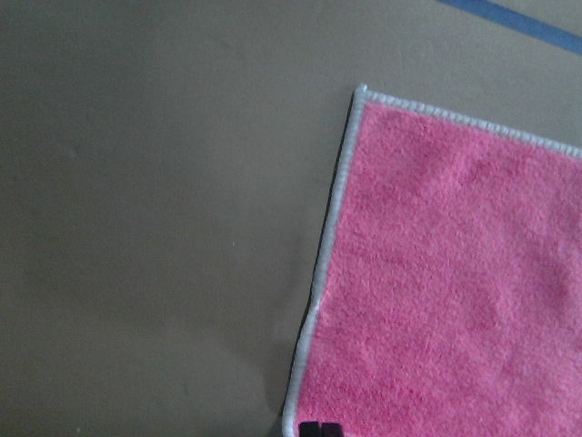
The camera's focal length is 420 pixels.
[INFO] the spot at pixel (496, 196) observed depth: 9 in
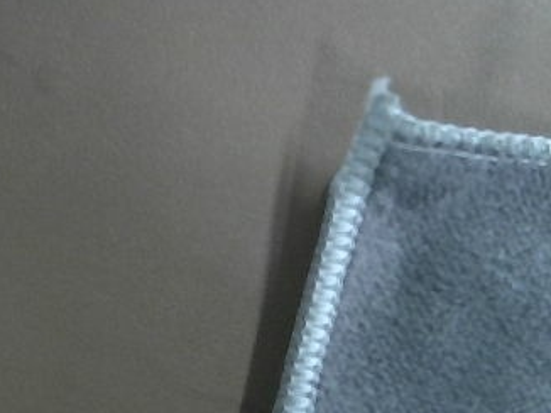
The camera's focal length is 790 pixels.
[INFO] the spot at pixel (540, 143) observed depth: 6 in
